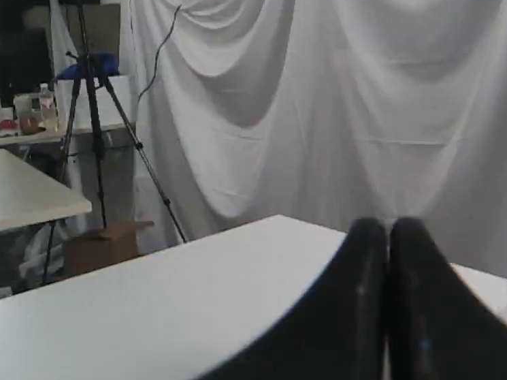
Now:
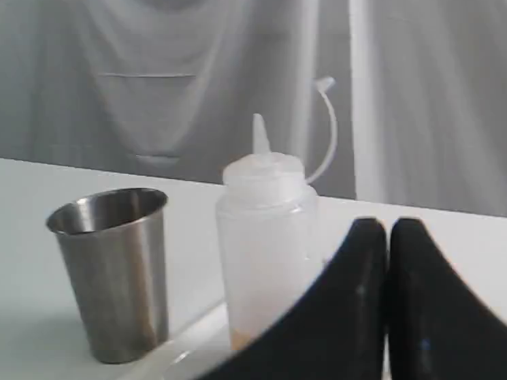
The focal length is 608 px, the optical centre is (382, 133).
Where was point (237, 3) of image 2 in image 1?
[490, 74]
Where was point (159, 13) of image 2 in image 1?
[415, 84]
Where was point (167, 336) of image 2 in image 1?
out of view
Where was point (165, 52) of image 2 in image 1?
[418, 120]
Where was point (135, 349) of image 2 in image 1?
out of view
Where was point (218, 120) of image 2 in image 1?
[464, 189]
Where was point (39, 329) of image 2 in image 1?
out of view
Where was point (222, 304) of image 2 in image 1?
out of view
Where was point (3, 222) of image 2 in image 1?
[273, 275]
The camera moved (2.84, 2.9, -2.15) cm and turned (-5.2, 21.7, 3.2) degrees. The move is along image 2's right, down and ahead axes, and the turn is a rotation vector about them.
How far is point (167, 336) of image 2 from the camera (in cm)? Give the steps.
Match in image 1: out of view, so can't triangulate
Estimated depth ≈ 52.7 cm
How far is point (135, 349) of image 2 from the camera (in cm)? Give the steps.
Match in image 1: out of view, so can't triangulate
Estimated depth ≈ 50.0 cm
